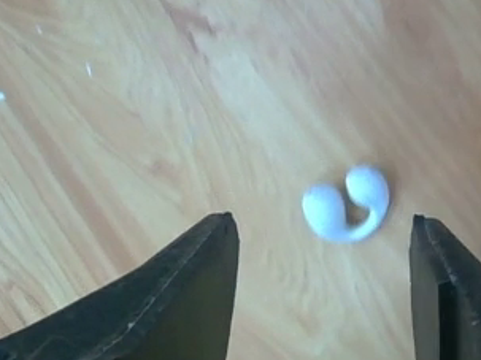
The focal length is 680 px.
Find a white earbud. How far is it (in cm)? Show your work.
Pixel: (365, 183)
Edge pixels: (310, 225), (388, 190)
Span in pixels = sqrt((388 - 310)^2 + (225 - 190)^2) = 85 px
Real span: about 2.8 cm
Depth = focal length * real span / span in pixels = 680 * 2.8 / 85 = 22.4 cm
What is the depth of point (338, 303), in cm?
23.3
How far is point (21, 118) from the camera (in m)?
0.257
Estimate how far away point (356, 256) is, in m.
0.229
